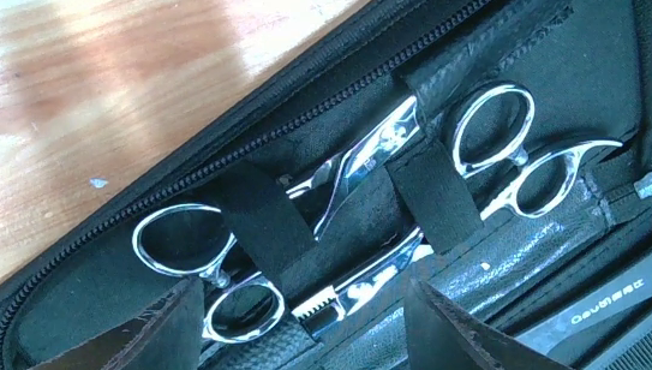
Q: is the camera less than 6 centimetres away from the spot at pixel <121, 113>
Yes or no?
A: No
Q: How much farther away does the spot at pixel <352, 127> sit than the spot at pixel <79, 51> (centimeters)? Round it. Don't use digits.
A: Two centimetres
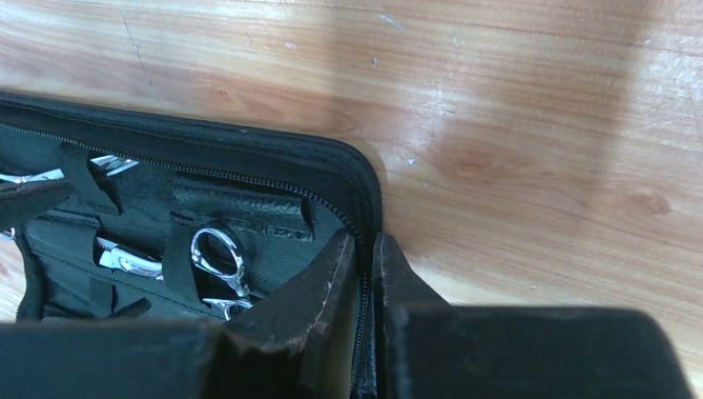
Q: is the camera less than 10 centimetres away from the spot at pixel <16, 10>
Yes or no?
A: No
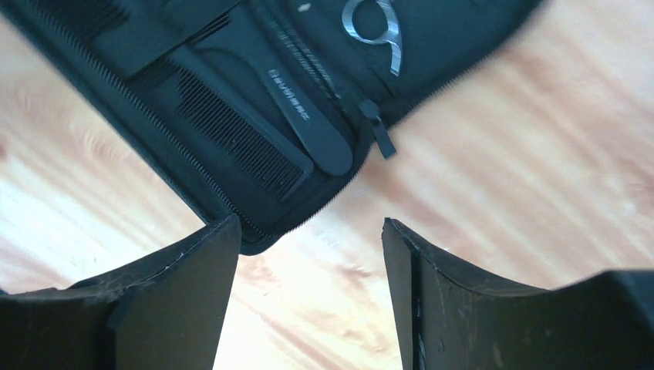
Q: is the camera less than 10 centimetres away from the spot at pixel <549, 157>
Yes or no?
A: No
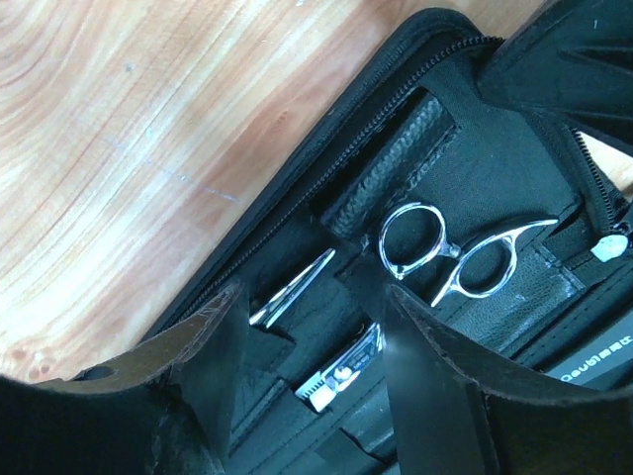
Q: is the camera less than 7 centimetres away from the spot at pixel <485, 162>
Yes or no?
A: No
